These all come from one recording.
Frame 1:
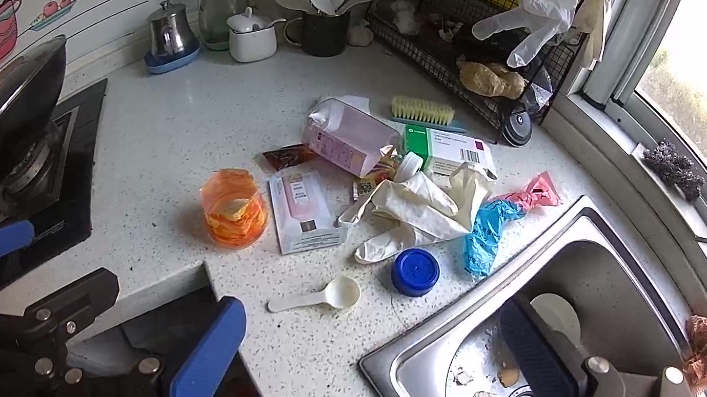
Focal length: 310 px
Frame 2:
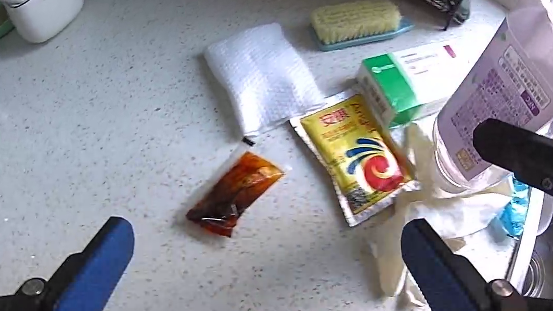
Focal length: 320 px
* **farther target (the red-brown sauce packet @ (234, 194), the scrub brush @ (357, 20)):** The scrub brush.
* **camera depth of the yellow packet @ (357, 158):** 0.236 m.
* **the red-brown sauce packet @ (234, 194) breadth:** 0.029 m.
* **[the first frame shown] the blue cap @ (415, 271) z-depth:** 0.284 m.
